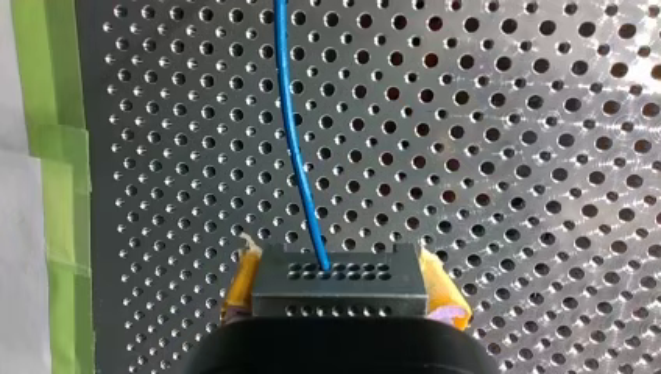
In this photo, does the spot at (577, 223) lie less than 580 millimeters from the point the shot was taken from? yes
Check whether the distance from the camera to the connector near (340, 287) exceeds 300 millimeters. no
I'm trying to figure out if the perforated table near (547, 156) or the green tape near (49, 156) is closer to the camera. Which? the perforated table
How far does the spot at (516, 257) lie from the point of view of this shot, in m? 0.293 meters
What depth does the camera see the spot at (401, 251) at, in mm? 118 millimeters
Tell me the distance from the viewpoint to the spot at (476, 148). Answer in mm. 284 millimeters
